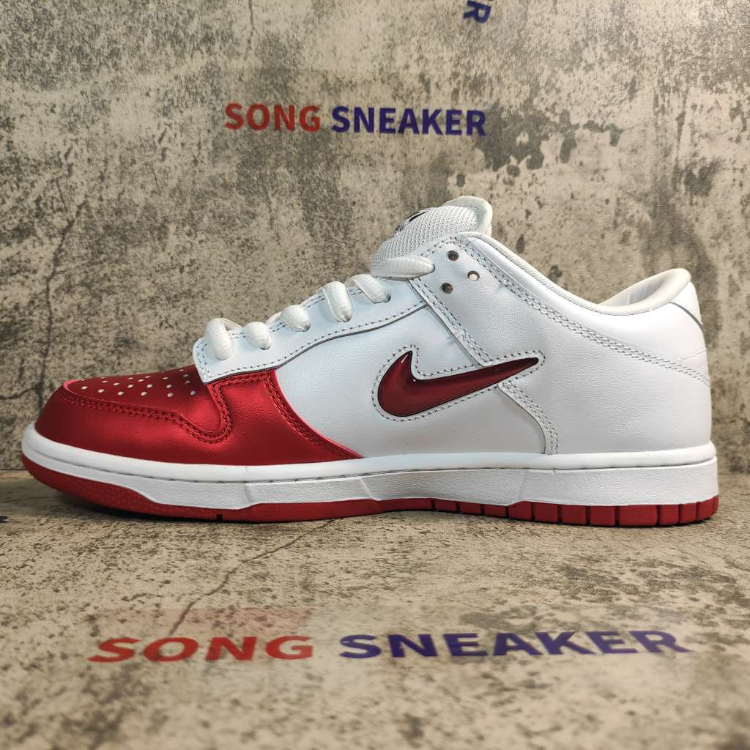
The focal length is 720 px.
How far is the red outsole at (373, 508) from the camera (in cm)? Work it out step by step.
Endpoints: (36, 480), (710, 517)
True span ~ 30.0 cm
Span in the image = sqrt((710 - 36)**2 + (517 - 480)**2) = 675 px
Distance from the camera = focal length * true span / span in the image = 720 * 30.0 / 675 = 32.0 cm
